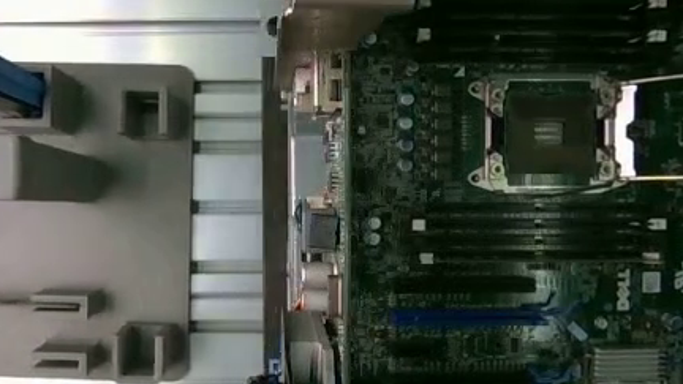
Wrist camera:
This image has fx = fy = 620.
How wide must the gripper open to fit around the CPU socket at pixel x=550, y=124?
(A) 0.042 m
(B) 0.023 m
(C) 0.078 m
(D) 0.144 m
C

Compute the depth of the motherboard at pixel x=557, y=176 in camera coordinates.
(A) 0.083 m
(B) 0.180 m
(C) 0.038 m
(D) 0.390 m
D

